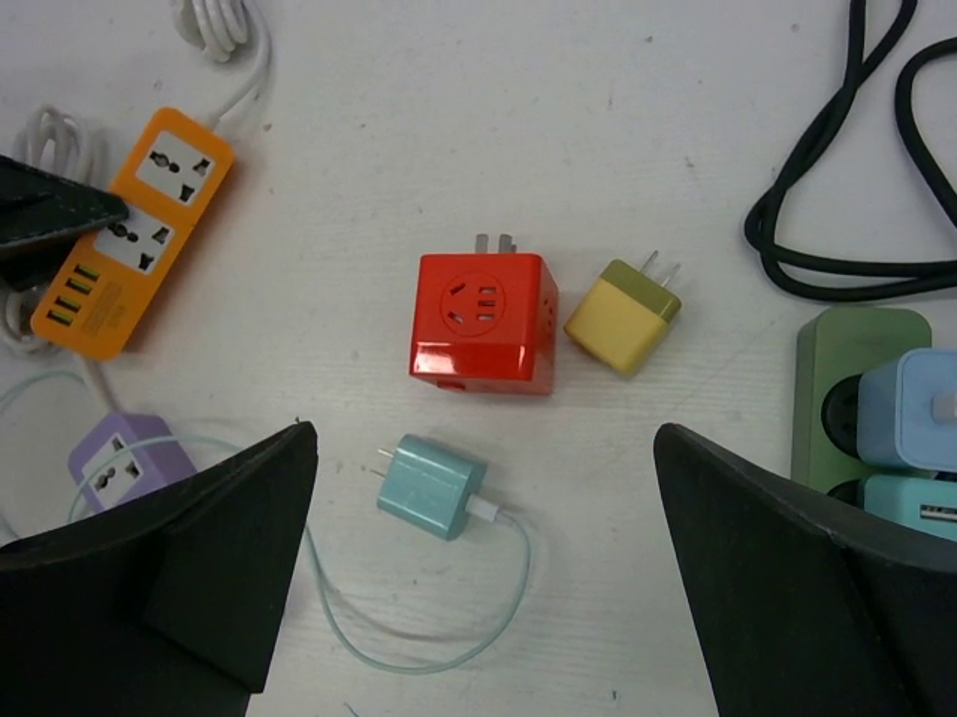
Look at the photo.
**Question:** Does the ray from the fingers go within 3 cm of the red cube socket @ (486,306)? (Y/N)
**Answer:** N.

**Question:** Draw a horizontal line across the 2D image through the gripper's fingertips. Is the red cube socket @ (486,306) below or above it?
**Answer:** Above.

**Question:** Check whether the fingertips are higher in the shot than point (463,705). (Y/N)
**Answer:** Y.

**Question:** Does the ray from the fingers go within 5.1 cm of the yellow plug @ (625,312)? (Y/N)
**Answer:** N.

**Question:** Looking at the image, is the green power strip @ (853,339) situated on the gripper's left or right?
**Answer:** Right.

